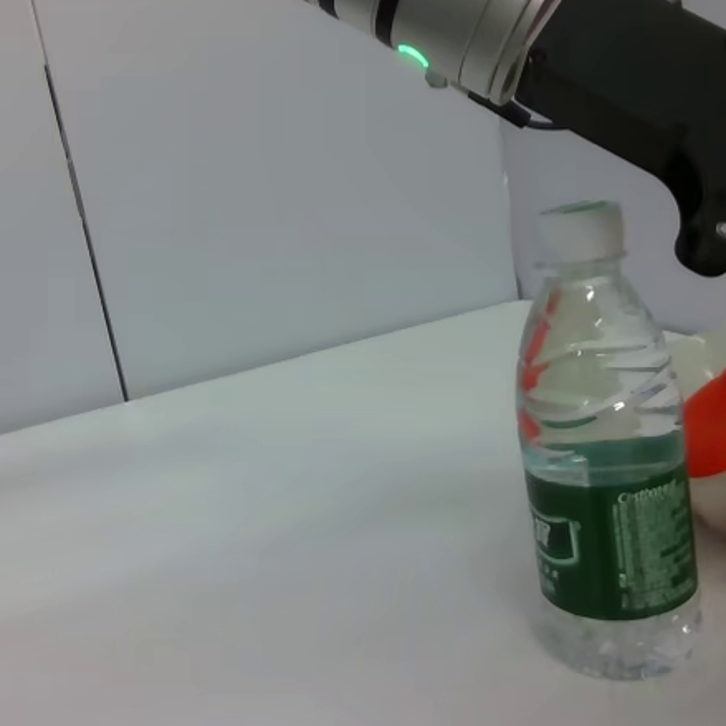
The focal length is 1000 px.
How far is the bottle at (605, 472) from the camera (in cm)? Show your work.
True span ≈ 18.1 cm
Endpoints: (583, 206), (623, 679)
Span in pixels = √((623 - 583)² + (679 - 206)²) = 475 px
Distance from the camera = focal length × true span / span in pixels = 1000 × 18.1 / 475 = 38.1 cm
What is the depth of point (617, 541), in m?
0.372
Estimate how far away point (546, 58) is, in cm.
33.3
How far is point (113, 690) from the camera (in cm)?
44.0
